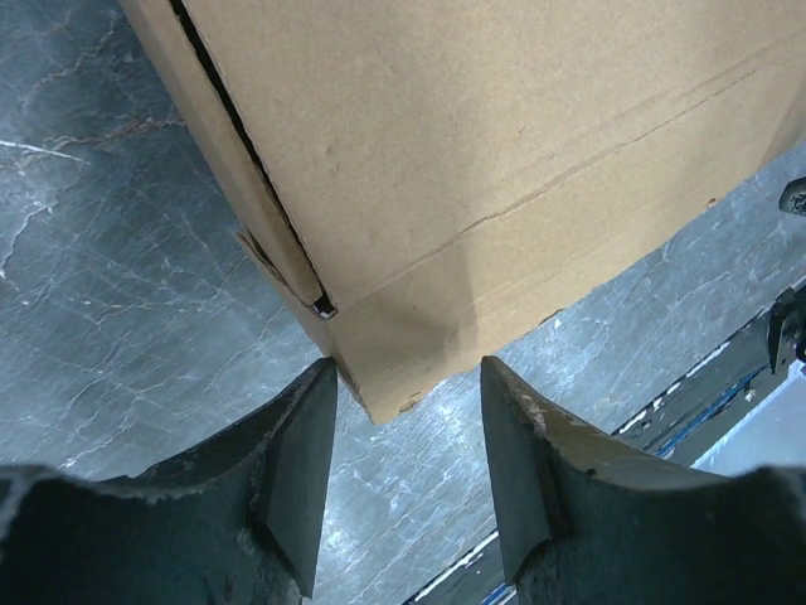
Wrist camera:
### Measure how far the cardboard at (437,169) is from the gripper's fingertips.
62 mm

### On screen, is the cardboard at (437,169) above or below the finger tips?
above

